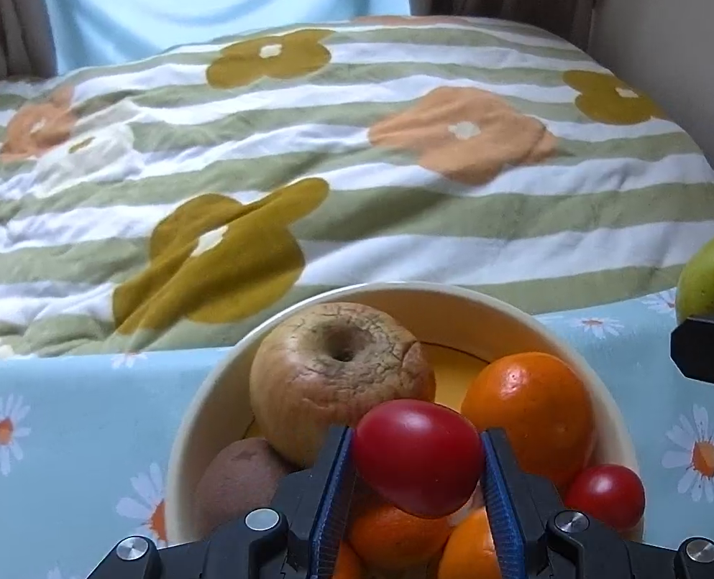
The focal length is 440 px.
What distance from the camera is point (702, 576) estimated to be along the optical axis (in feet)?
0.152

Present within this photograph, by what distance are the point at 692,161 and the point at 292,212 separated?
634mm

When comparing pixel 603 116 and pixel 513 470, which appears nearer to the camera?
pixel 513 470

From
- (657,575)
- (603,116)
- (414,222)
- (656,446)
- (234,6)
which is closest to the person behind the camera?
(657,575)

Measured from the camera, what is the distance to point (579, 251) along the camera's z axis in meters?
0.502

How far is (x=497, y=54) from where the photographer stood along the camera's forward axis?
835mm

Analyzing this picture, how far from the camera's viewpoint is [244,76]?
79.2cm

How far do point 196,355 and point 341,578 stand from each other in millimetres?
153

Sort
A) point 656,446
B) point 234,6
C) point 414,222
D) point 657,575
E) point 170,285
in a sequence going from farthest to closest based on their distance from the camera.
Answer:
point 234,6 > point 414,222 > point 170,285 > point 656,446 > point 657,575

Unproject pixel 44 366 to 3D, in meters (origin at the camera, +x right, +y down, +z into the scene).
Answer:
(-0.215, 0.045, 0.242)

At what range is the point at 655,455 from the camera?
0.600 feet

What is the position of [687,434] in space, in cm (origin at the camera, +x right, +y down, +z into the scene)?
(18.2, 7.9, 18.7)

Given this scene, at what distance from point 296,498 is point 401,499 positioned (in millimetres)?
29

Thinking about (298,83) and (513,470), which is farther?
(298,83)

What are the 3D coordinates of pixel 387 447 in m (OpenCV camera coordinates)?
(0.007, 0.038, 0.102)

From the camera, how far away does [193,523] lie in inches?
6.20

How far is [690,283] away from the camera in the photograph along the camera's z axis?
0.102m

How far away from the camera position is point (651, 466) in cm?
18.0

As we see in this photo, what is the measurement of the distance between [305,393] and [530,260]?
0.430 m

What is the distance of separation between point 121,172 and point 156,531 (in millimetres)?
653

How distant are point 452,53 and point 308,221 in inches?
22.60

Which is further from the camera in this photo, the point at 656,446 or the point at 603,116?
the point at 603,116

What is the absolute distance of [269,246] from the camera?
505mm
